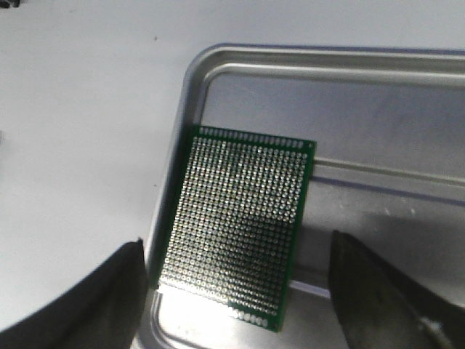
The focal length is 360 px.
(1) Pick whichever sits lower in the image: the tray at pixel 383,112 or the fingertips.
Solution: In the image, the fingertips appear lower than the tray at pixel 383,112.
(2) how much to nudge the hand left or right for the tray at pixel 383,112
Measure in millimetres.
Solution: 60 millimetres to the right, more or less.
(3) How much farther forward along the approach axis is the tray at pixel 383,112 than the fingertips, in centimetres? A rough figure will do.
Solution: Roughly 5 centimetres ahead of the tips.
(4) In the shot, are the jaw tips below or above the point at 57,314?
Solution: In the shot, the jaw tips are above the point at 57,314.
